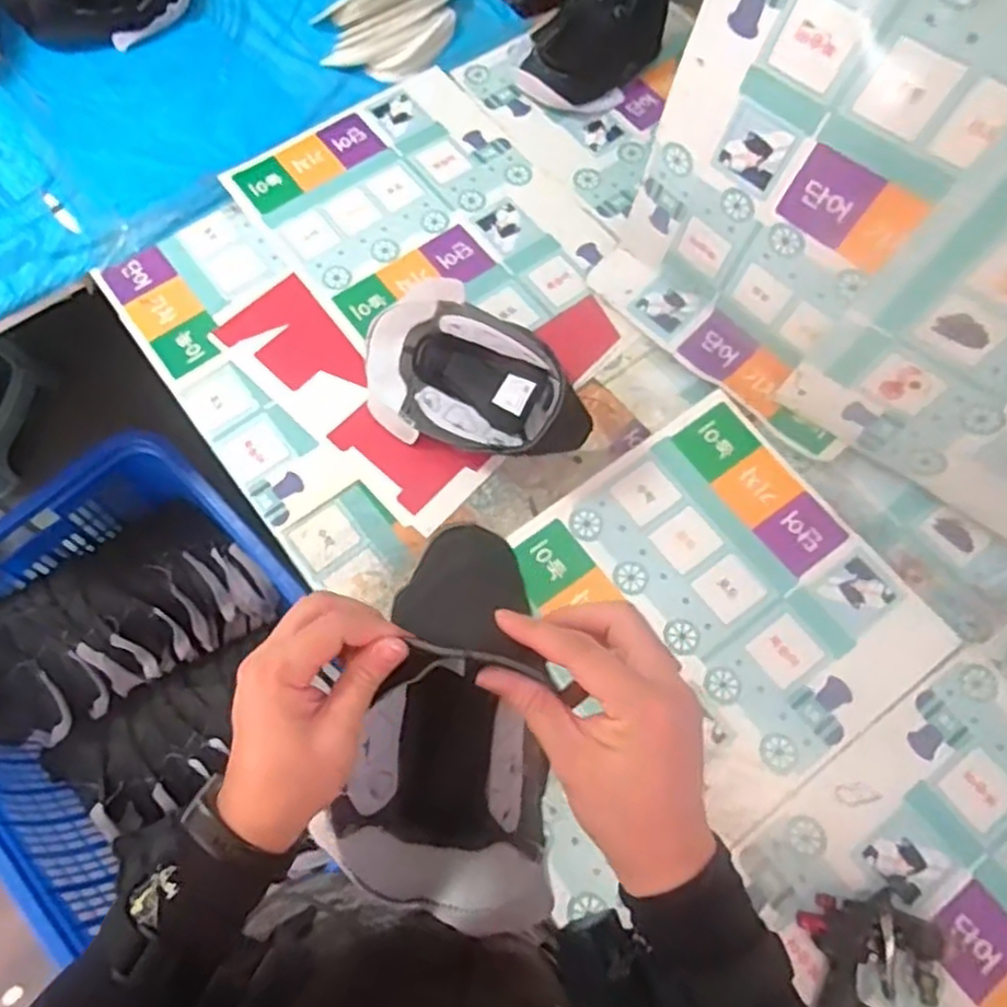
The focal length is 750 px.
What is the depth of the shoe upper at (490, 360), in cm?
88.8
